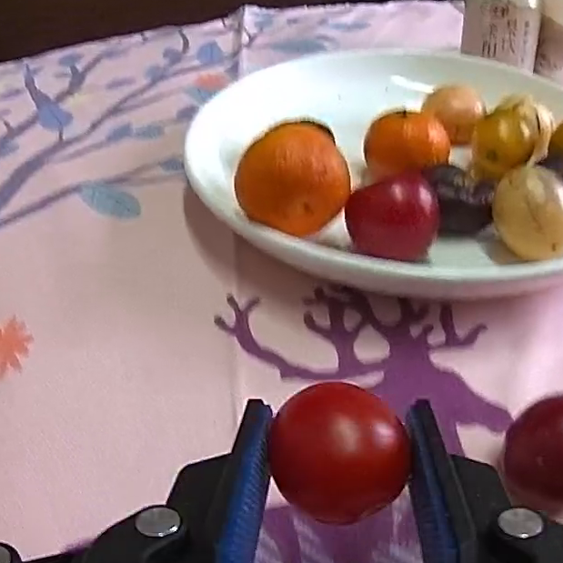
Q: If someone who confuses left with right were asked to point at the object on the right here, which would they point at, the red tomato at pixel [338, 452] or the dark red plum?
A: The red tomato
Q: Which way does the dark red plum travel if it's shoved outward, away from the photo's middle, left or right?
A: Right
